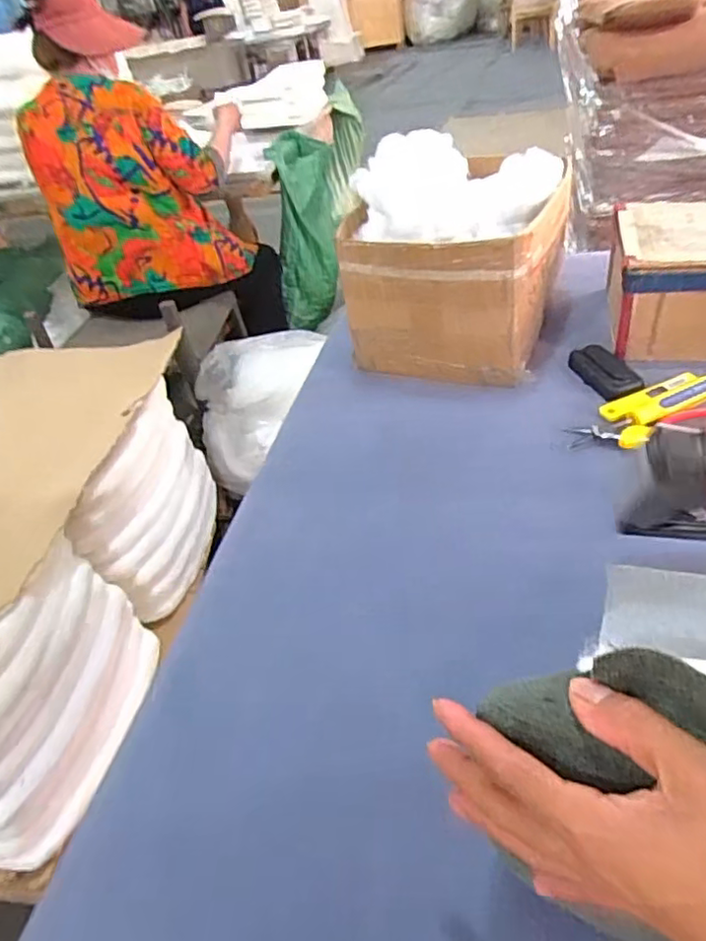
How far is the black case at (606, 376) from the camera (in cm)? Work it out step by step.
Endpoints: (578, 348), (628, 395)
Physical size ≈ 8.7 cm
Size in pixels = √((628 − 578)² + (395 − 348)²) = 69 px
Focal length ≈ 620 px
Distance from the camera = focal length × physical size ÷ size in pixels = 620 × 8.7 ÷ 69 = 78.2 cm
